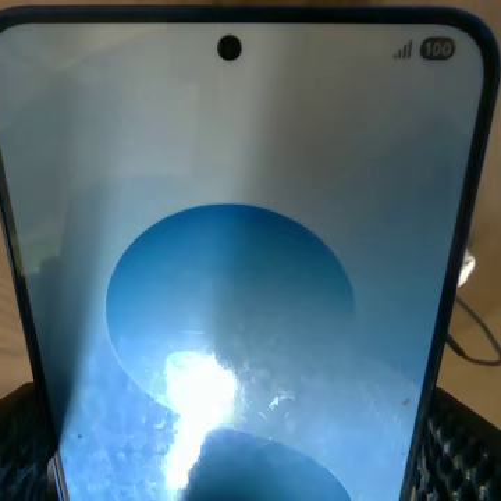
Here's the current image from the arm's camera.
1. Using the camera on the wrist, should the hand be nudged up or down to point right at the phone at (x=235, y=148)? Tell me briefly.
In the picture, up.
